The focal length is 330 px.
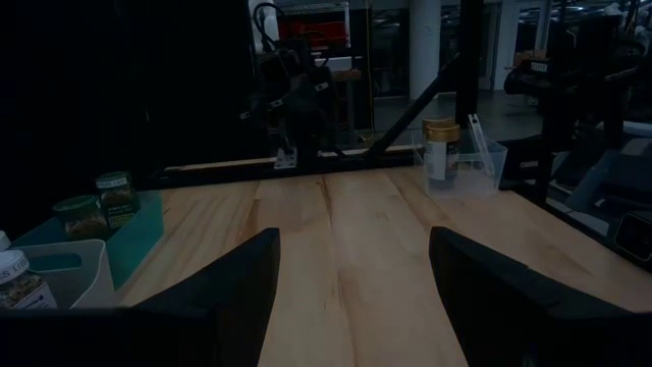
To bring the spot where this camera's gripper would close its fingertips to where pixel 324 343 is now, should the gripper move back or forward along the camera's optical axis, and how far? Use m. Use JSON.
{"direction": "forward", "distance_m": 0.193}

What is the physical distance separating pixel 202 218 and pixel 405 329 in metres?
0.409

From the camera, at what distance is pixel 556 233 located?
17.38 inches

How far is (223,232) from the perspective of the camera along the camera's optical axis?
0.524 m

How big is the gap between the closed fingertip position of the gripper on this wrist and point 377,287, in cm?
28.0

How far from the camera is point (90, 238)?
0.395 meters

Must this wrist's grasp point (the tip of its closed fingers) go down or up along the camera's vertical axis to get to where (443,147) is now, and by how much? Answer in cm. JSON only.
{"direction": "up", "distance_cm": 8.9}

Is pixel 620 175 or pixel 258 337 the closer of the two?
pixel 258 337

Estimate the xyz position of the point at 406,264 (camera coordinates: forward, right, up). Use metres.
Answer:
(0.406, 0.097, -0.096)

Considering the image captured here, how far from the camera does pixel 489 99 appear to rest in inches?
194.88

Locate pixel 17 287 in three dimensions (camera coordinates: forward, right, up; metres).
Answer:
(0.270, -0.257, -0.084)

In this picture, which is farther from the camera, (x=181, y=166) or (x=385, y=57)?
(x=385, y=57)

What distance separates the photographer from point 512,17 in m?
4.603

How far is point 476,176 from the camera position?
59.0cm

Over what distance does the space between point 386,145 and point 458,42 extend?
0.864 feet

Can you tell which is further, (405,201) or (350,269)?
(405,201)

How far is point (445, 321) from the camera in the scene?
0.315 metres

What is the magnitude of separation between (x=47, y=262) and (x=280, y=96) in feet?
1.298

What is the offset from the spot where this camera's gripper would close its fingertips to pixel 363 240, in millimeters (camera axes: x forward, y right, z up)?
(358, 39, -57)

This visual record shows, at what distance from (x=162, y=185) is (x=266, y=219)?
34.2 centimetres

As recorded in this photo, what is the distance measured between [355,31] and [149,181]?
413.5 centimetres

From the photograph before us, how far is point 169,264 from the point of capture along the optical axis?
17.68 inches

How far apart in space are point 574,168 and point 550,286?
1575 millimetres

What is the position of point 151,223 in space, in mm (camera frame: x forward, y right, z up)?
(499, -270, -57)

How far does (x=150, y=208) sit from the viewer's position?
0.499 metres

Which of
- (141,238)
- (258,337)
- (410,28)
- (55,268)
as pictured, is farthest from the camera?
(410,28)

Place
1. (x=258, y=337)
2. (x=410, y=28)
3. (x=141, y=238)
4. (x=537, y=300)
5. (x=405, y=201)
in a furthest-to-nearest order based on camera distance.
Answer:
(x=410, y=28)
(x=405, y=201)
(x=141, y=238)
(x=258, y=337)
(x=537, y=300)
